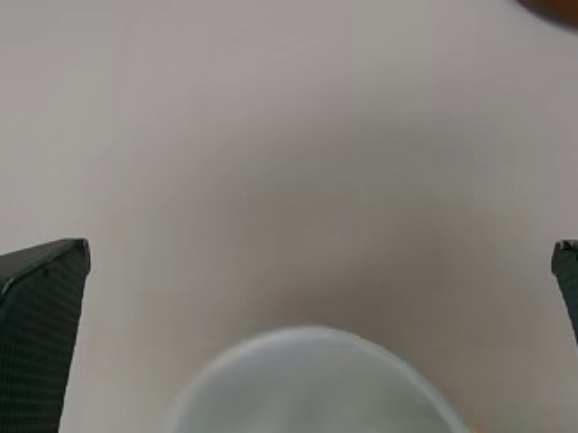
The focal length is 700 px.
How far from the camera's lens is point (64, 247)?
0.092 metres

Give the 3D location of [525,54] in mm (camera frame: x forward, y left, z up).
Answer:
(235, -78, 54)

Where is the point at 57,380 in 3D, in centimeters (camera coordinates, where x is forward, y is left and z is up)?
(8.8, 3.0, -2.1)

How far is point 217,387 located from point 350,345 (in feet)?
0.106

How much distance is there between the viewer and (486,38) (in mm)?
244

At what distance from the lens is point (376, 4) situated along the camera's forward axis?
0.268 m

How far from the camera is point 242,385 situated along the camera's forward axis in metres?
0.165

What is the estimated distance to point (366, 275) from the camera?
0.771 feet

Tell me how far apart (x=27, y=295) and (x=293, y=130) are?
200 millimetres

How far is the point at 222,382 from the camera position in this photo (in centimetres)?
16.1

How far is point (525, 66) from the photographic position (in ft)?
0.768

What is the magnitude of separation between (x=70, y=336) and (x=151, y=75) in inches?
9.39

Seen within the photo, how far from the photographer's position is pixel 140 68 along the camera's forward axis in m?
0.320

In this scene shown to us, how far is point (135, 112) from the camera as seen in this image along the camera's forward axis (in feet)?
1.027

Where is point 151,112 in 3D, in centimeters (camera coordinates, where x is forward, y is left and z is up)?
(30.8, 6.1, 4.6)
